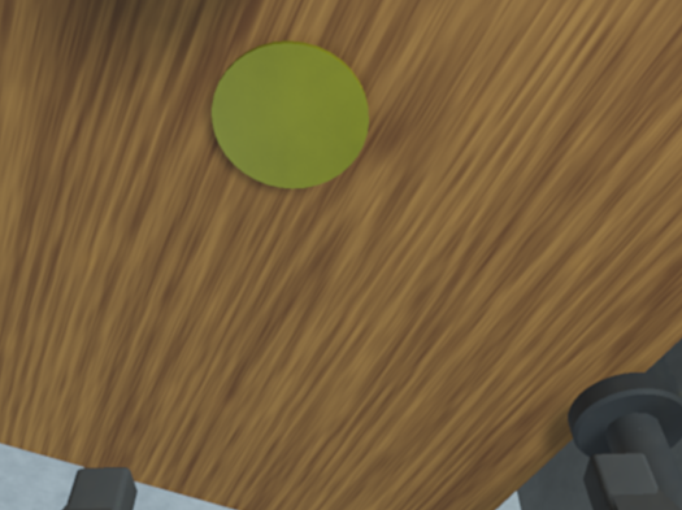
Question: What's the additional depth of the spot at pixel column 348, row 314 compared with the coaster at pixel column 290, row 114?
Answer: Something like 9.7cm.

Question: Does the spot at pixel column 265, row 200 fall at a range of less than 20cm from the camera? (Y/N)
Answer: N

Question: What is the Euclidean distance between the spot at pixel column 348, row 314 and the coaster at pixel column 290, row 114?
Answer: Looks like 16.2cm.

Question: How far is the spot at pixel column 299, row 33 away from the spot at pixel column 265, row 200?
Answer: It's about 11.1cm.

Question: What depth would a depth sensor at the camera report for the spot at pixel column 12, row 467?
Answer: That's 194.9cm.

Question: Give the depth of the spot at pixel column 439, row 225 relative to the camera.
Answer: Roughly 47.7cm.

